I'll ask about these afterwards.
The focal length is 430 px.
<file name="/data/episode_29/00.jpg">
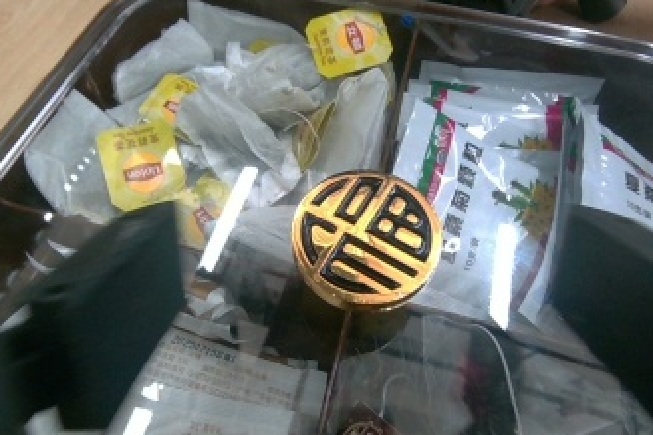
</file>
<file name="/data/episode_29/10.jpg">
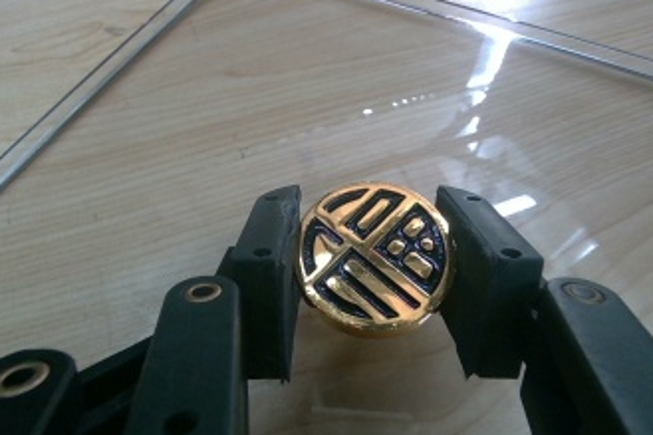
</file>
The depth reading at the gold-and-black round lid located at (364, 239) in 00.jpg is 94 mm.
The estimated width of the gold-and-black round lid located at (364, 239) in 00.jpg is 32 mm.
